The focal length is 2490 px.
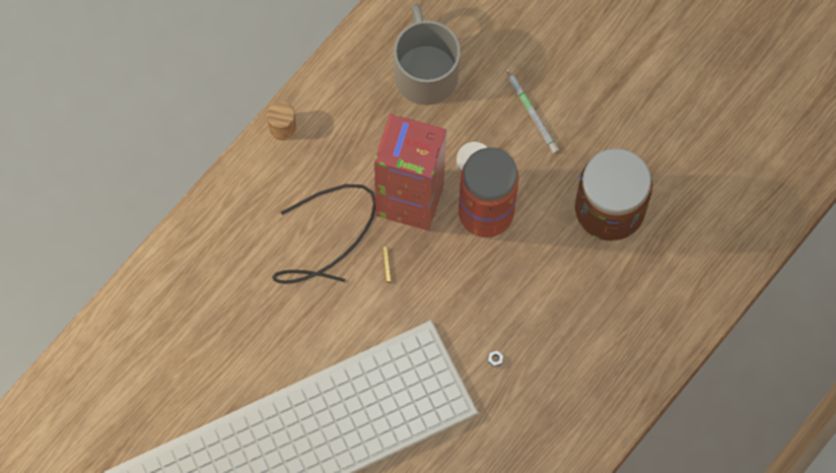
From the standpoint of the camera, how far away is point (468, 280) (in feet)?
10.016

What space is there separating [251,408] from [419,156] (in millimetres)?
374

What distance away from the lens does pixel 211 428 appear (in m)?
2.980

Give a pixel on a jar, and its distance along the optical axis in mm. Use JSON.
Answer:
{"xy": [488, 192], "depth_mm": 2929}

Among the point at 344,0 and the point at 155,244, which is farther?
the point at 344,0

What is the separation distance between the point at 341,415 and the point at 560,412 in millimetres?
264

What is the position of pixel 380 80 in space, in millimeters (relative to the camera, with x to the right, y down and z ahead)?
(-48, -196, 3132)

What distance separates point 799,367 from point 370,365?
958 millimetres

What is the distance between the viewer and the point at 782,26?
3.158 m

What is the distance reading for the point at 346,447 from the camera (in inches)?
117.07

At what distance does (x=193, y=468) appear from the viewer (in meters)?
2.962

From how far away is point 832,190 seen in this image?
3.092 m

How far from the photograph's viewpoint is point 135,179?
3.808 metres

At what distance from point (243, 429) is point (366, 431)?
5.80 inches

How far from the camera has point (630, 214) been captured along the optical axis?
2.983 meters

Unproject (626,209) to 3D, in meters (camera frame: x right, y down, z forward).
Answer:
(0.248, -0.032, 2.967)

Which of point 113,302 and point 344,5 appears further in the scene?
point 344,5

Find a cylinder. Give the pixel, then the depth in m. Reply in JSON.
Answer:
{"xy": [281, 120], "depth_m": 3.063}
